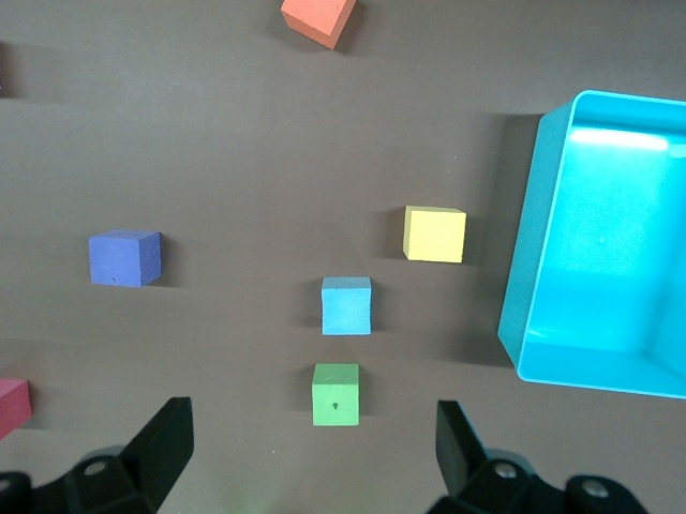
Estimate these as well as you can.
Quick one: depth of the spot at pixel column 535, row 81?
~503 mm

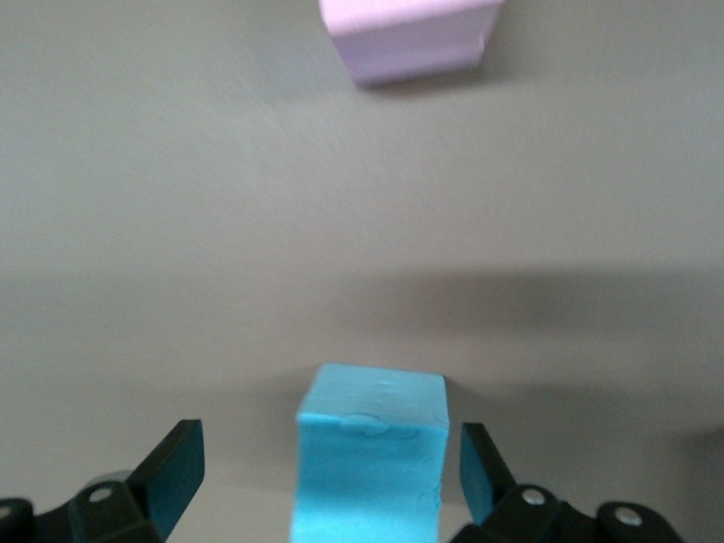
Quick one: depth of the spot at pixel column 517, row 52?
~200 mm

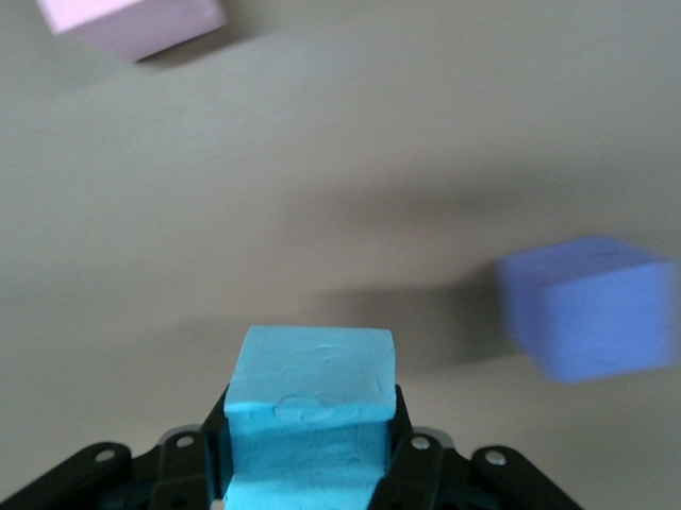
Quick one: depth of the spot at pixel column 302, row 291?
~281 mm

